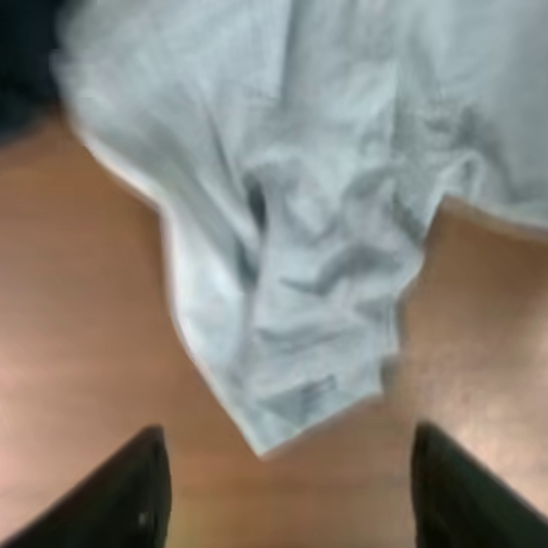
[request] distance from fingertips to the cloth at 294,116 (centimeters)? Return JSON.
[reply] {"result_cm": 16.2}
